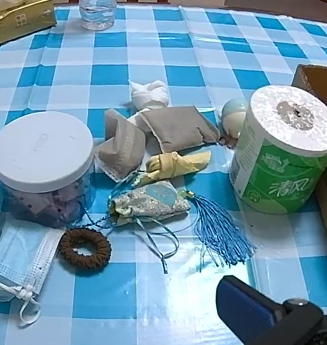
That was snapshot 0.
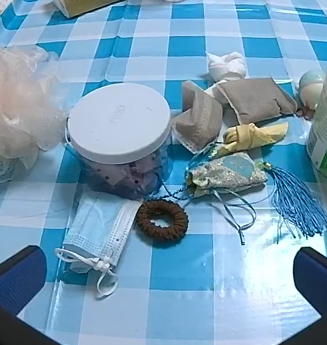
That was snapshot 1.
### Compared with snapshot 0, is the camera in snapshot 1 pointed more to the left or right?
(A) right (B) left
B

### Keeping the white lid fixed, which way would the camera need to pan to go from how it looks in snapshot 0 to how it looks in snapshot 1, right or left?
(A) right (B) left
B

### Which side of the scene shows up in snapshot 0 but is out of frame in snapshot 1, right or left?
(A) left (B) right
B

